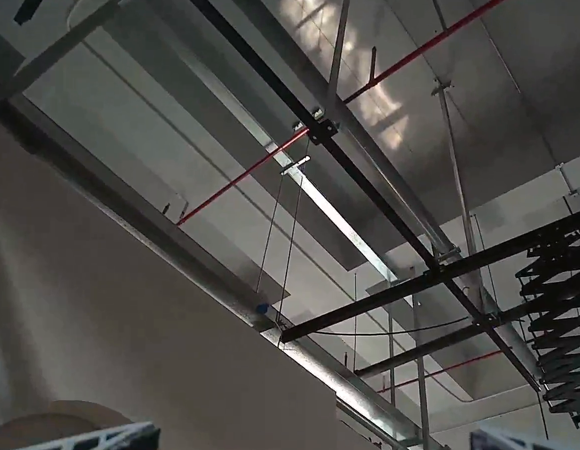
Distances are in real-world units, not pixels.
Input: Compute the norm of the vector from the spot at pixel column 450, row 177 to the spot at pixel column 244, row 393.
Output: 10.5 ft
Input: Depth estimate for the spot at pixel column 110, row 25, please.
Output: 12.2 ft
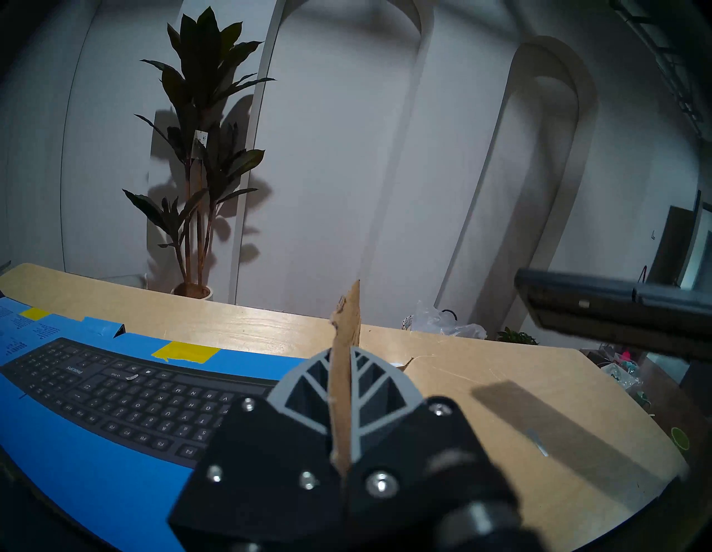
Input: Compute the norm of the vector from the spot at pixel column 95, row 345 to the spot at pixel column 290, row 136.
Output: 5.0 ft
Input: Depth estimate for the spot at pixel column 95, row 345, please.
Output: 0.8 ft
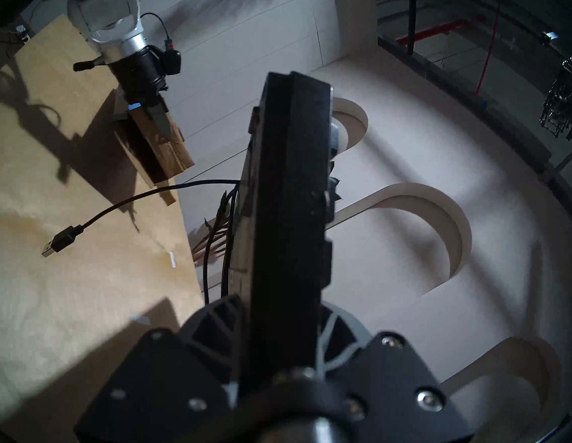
Input: Compute the norm of the vector from the spot at pixel column 106, row 188 to the spot at pixel column 429, row 205.
Output: 7.0 ft
Input: Depth estimate for the spot at pixel column 81, row 284, please.
Output: 1.0 ft
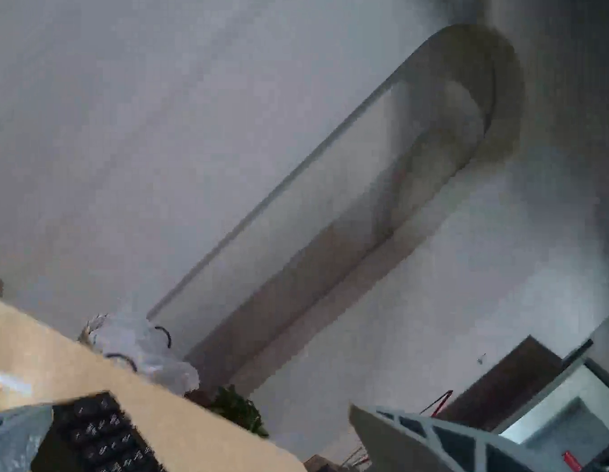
Input: Compute the norm of the vector from the spot at pixel column 446, row 69 to the spot at pixel column 0, row 169.
Output: 6.3 ft
Input: Depth estimate for the spot at pixel column 446, row 69, please.
Output: 6.8 ft
